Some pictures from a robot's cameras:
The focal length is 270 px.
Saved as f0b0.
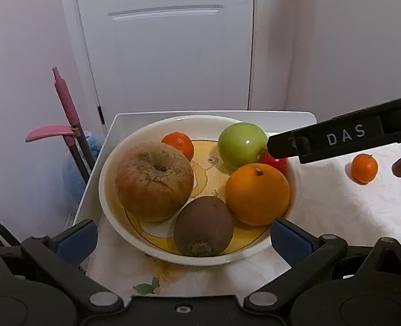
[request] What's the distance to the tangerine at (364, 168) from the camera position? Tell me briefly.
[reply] Close to 28.4 cm.
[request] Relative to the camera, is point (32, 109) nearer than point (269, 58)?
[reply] Yes.
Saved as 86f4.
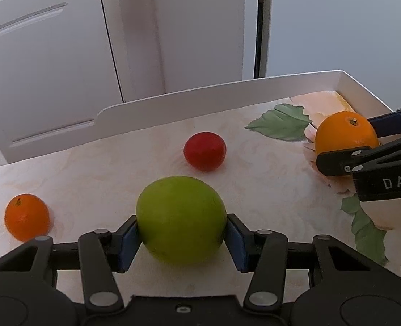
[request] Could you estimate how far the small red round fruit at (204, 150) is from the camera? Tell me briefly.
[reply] Depth: 20.6 cm.
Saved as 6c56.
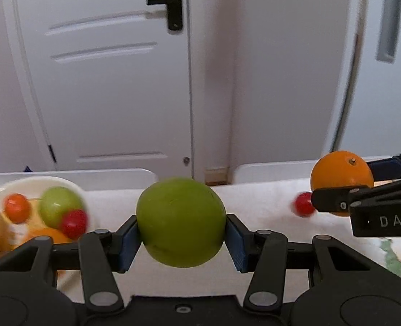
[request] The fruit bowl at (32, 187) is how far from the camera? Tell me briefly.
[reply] Close to 32.6 cm.
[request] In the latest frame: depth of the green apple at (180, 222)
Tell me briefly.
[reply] Maybe 12.4 cm.
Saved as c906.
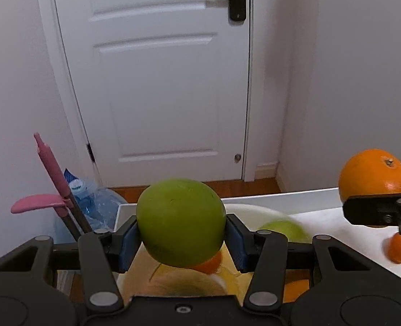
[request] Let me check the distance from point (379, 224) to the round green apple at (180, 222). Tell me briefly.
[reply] 11.5 cm
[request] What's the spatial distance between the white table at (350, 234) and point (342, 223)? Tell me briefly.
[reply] It's about 1.9 cm.
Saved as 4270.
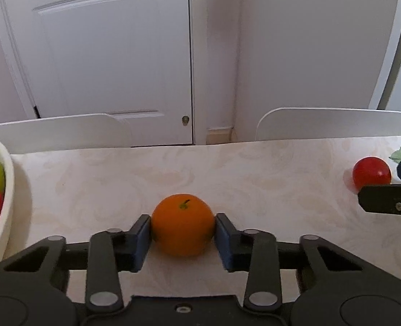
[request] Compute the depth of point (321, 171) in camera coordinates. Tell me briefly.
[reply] Looks like 20.3 cm.
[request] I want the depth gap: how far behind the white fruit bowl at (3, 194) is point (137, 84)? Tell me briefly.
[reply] Point (137, 84) sits 95.4 cm further back.
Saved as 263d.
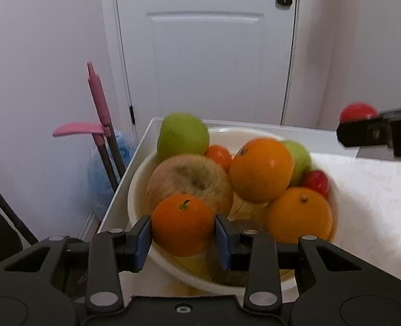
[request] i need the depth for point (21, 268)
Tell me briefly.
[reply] I'd say 7.3 cm.
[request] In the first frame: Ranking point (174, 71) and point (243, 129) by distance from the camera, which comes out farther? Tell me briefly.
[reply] Point (174, 71), it's more distant.
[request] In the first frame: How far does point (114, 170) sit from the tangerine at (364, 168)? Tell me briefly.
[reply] I'd say 28.9 cm.
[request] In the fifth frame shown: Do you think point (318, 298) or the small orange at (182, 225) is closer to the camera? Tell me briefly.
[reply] That would be point (318, 298).
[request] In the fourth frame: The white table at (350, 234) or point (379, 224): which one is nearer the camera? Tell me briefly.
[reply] Going with point (379, 224).
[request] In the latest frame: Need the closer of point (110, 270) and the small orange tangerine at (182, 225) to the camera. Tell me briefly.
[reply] Point (110, 270) is in front.
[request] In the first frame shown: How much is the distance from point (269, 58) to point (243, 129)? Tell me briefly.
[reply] Close to 101.0 cm.
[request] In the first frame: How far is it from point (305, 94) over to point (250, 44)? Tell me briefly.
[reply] Just about 32.6 cm.
